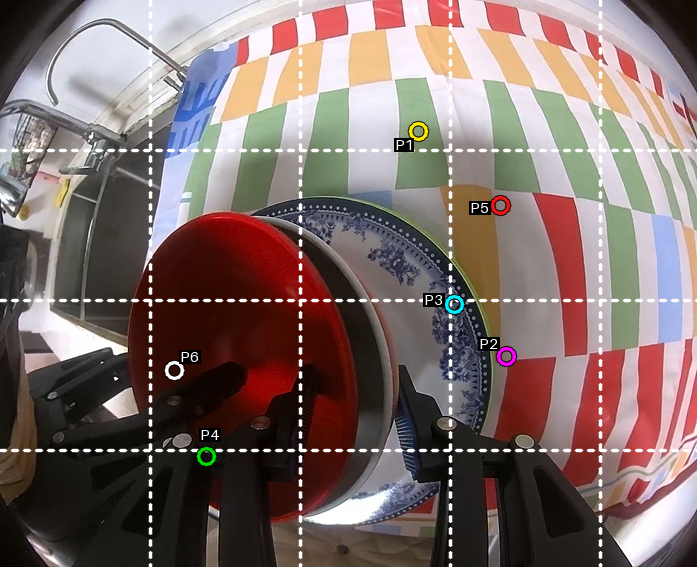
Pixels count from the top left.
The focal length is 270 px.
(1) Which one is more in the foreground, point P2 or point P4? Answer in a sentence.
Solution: Point P4 is nearer.
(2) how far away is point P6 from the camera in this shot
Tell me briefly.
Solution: Maybe 12.5 cm.
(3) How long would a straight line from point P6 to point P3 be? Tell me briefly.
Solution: Close to 15.9 cm.
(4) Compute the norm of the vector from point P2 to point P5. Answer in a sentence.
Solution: I get 9.6 cm.
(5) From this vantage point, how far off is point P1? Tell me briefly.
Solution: Estimated at 16.3 cm.
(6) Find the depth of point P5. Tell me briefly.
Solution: Close to 14.9 cm.
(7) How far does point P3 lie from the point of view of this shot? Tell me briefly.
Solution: Looks like 13.2 cm.
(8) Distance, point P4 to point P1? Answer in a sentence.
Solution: It comes to 21.8 cm.
